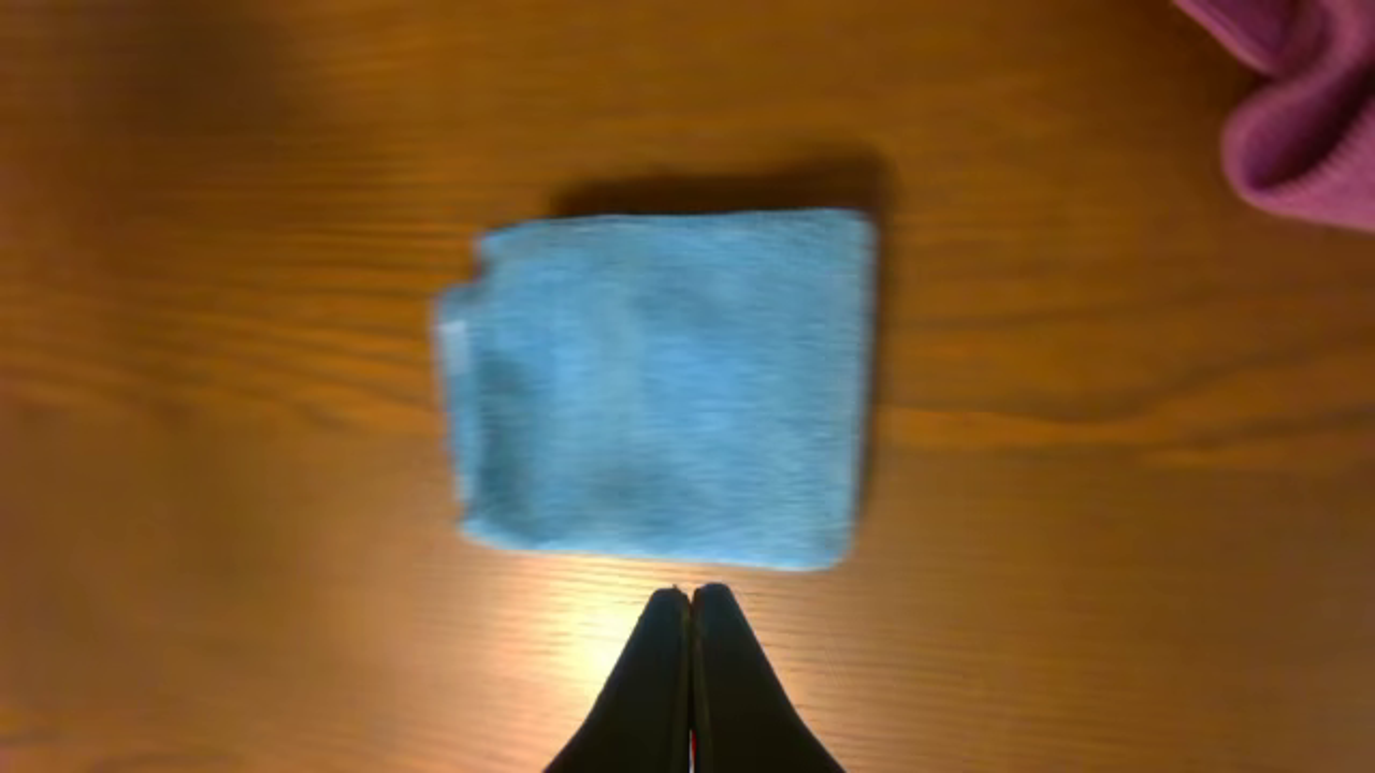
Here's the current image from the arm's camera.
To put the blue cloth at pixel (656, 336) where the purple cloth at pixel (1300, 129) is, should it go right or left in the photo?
Right.
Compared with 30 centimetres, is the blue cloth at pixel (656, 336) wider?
Nope.
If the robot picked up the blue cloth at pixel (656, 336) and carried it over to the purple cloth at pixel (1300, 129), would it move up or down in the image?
Up.
